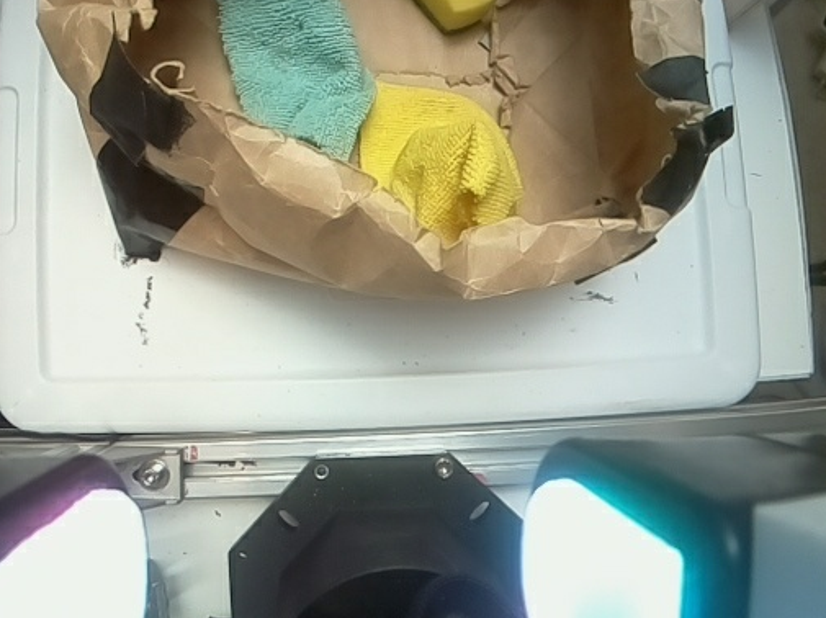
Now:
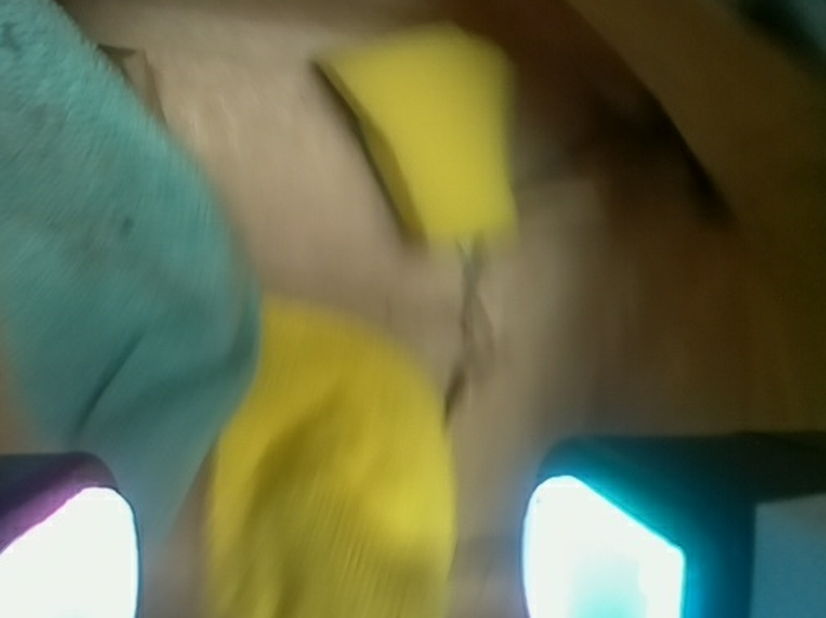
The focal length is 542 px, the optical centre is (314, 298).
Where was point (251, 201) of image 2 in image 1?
[360, 38]
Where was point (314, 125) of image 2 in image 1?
out of view
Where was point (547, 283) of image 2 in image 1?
[539, 52]
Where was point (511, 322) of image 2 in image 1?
[524, 77]
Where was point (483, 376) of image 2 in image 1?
[517, 111]
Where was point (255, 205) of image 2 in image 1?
[363, 39]
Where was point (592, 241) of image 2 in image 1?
[558, 25]
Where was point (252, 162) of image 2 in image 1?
[357, 20]
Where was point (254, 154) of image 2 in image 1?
[357, 16]
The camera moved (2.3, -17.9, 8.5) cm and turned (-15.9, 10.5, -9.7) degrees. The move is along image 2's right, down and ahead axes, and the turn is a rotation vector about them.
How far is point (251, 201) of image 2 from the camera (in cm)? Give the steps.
Same point in image 1: (360, 38)
Lens distortion: small
Corrected for the turn = (360, 38) rotated by (15.9, -10.5, 9.7) degrees = (326, -173)
Shift in y = -173 - 201 = -374 px
Pixels from centre = -173 - 298 = -471 px
Depth = (focal length * move down - pixels from centre * move ahead) / shift = (542 * (-17.9) - (-471) * 8.5) / (-374) = (-9701.8 - (-4003.5)) / (-374) = -5698.3 / (-374) = 15.2 cm
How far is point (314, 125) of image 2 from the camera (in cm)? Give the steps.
Same point in image 1: out of view, so can't triangulate
Depth ~ 14.7 cm
